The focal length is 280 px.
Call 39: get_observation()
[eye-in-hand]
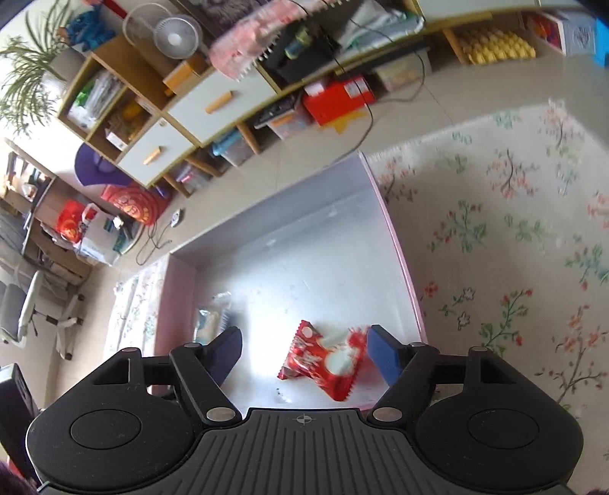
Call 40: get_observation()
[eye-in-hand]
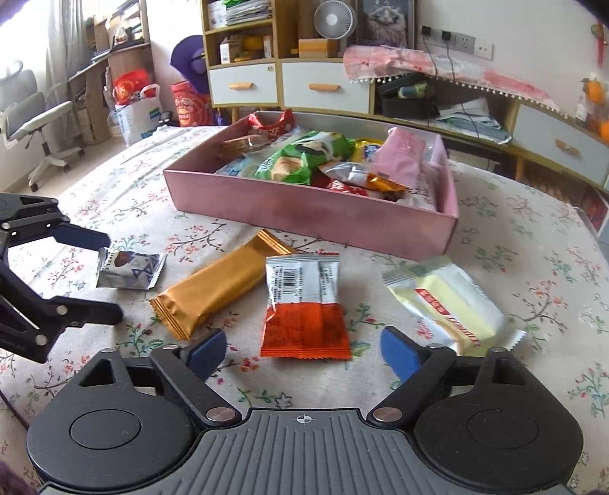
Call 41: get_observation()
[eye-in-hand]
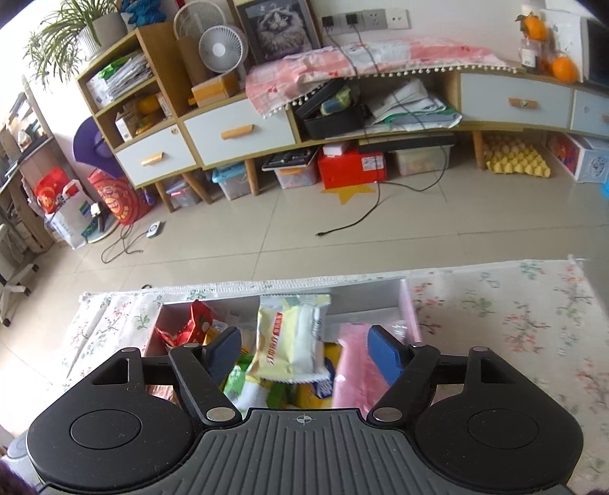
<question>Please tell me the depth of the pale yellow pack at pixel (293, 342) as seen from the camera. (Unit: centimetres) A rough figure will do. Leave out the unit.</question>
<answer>21</answer>
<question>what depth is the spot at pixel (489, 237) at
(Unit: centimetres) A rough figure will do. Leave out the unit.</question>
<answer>69</answer>
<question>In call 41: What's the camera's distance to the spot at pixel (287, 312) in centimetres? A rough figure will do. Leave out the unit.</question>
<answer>24</answer>
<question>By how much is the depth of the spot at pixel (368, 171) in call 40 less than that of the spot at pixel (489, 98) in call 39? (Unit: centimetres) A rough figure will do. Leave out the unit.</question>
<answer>38</answer>
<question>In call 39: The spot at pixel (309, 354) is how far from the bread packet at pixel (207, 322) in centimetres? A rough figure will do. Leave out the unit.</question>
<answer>13</answer>
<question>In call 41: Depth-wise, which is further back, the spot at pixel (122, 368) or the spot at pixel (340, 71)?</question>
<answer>spot at pixel (340, 71)</answer>
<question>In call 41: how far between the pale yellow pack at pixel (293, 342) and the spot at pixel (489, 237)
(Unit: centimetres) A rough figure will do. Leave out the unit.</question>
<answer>73</answer>
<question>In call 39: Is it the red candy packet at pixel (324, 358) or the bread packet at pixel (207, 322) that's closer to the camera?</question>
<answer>red candy packet</answer>
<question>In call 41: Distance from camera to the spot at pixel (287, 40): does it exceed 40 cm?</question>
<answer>Yes</answer>
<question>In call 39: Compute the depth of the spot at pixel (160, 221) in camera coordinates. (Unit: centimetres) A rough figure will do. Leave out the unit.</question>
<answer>136</answer>
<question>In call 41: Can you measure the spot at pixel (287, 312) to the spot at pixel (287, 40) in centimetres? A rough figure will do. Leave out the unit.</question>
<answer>104</answer>
